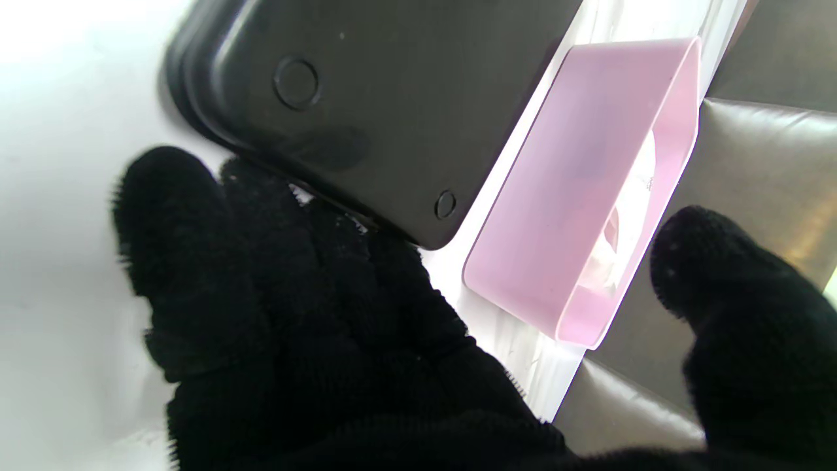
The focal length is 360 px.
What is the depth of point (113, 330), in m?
0.096
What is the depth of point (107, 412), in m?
0.102
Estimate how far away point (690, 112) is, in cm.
21.5
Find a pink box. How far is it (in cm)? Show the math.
Location: (623, 92)
Endpoints: (525, 320), (657, 41)
Apparent size = sqrt((657 - 525)^2 + (320 - 41)^2) = 309 px
Real size: about 15.3 cm
Depth = focal length * real size / apparent size = 360 * 15.3 / 309 = 17.8 cm
